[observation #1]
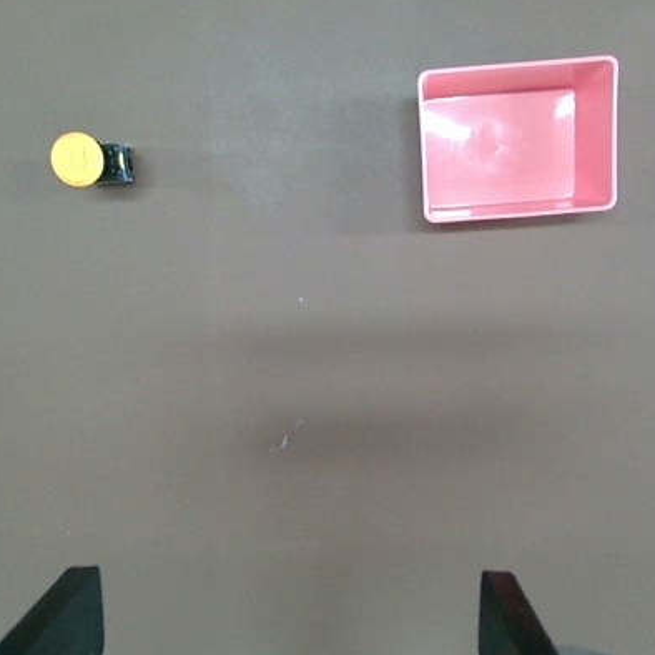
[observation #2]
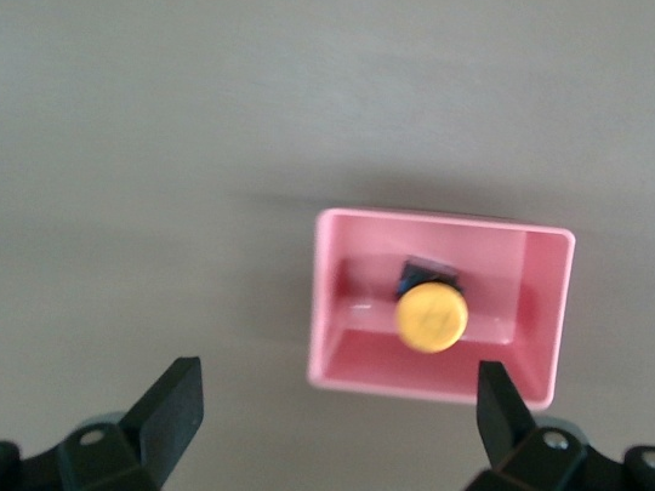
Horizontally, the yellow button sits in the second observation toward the right.
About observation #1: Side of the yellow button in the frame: left.
